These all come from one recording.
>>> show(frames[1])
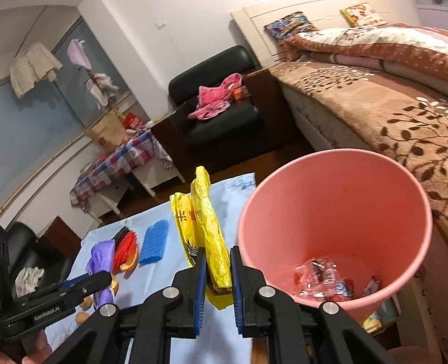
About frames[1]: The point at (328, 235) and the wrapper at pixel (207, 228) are 0.9 feet apart.
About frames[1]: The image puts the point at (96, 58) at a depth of 5.4 feet.
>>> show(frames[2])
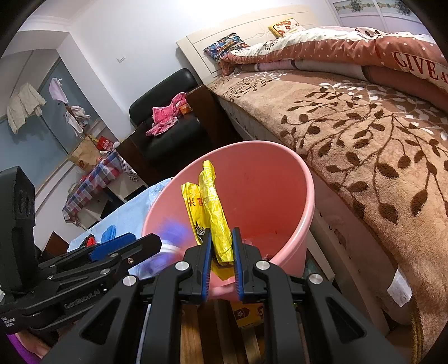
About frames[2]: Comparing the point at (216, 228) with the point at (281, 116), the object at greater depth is the point at (281, 116).
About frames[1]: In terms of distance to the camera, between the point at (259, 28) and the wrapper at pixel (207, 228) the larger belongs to the point at (259, 28).
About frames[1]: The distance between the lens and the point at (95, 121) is 6.9 feet.
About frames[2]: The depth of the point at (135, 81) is 4.8 feet.
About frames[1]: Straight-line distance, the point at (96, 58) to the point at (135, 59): 1.9 feet.
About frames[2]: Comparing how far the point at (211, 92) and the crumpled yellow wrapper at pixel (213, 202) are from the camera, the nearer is the crumpled yellow wrapper at pixel (213, 202).
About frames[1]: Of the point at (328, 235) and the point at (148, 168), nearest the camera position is the point at (328, 235).
